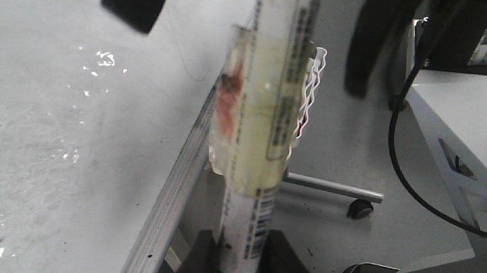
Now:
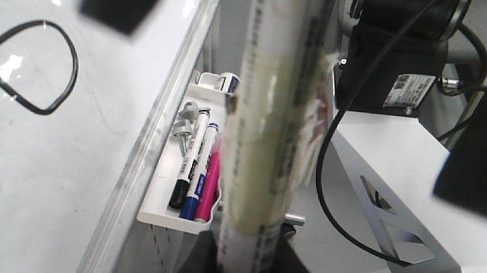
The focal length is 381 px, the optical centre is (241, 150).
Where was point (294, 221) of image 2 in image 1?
[372, 198]
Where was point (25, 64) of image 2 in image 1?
hidden
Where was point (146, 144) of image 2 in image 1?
hidden
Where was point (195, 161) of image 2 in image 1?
hidden
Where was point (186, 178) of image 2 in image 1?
hidden
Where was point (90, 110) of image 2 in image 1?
[173, 57]
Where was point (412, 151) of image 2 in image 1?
out of view
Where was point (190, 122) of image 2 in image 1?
hidden
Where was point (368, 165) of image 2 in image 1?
[447, 127]
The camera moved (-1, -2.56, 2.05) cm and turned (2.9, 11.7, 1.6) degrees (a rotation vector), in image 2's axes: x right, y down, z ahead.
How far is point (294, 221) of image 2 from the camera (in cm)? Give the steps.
Match in image 1: (372, 198)
Lens distortion: small
Corrected for the turn = (372, 198) rotated by (-2.9, -11.7, -1.6) degrees = (292, 213)
Parallax in y = 213 - 221 = -8 px, too small to triangulate
Estimated depth ≈ 114.7 cm
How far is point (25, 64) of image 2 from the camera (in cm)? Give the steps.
Match in image 1: hidden, so can't triangulate
Estimated depth ≈ 21.4 cm
